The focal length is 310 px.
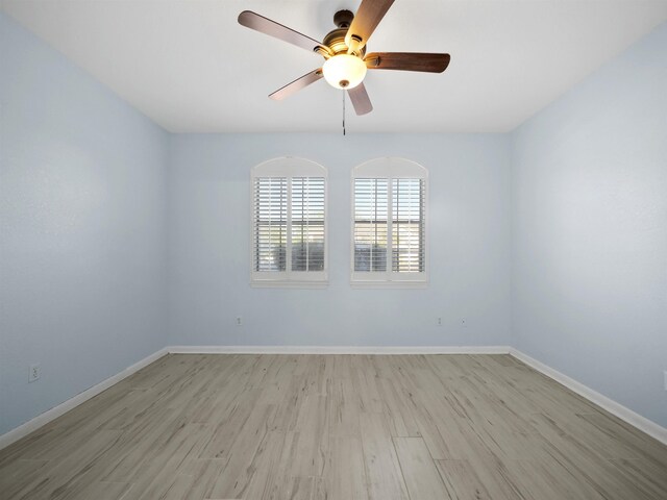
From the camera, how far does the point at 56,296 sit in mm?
2377

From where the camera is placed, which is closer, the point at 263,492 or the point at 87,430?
the point at 263,492

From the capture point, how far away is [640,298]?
2273mm

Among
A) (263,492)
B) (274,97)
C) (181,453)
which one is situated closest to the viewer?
(263,492)

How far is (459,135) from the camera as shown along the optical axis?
13.1 feet

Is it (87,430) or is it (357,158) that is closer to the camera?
(87,430)

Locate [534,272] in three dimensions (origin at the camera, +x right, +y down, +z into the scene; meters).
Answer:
(2.29, 0.26, 3.50)

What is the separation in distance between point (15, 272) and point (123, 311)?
3.85 ft

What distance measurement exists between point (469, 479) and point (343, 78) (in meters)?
2.43

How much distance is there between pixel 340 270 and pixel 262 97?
216 centimetres

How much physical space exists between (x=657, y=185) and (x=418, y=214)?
2174 millimetres

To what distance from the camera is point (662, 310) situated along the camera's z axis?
6.98 ft

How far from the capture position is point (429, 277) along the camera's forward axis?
3949mm

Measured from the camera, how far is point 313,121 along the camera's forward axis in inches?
143

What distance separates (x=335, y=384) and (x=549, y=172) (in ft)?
10.3

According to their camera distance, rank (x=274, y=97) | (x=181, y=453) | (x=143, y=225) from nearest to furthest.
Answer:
(x=181, y=453) → (x=274, y=97) → (x=143, y=225)

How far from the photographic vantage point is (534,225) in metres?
3.50

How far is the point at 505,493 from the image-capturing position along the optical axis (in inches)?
64.4

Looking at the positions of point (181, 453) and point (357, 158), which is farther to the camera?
point (357, 158)

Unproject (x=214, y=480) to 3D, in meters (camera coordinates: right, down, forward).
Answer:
(-0.67, 1.30, 1.72)

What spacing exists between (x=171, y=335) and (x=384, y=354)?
108 inches

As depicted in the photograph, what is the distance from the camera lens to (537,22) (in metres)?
2.07

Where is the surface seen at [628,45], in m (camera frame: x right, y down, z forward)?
(2.24, -1.55, 2.32)
